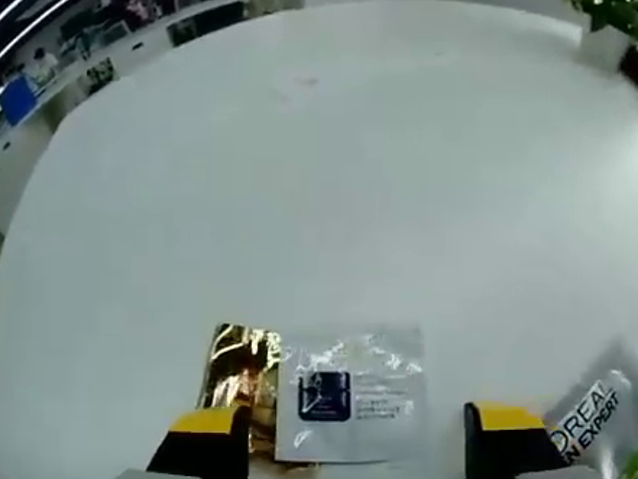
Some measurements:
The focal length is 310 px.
| further back: the point at <596, 268> or the point at <489, 154> | point at <489, 154> |
| point-to-point distance the point at <549, 75>–the point at <489, 154> (millimeters) | 314 |
| 3D distance between the point at <339, 146> and the point at <533, 245> (millimeters) | 152 |
| distance camera to the point at <549, 75> (millimeters) | 324 |
| the point at <339, 146> depth value (millimeters) | 225 |
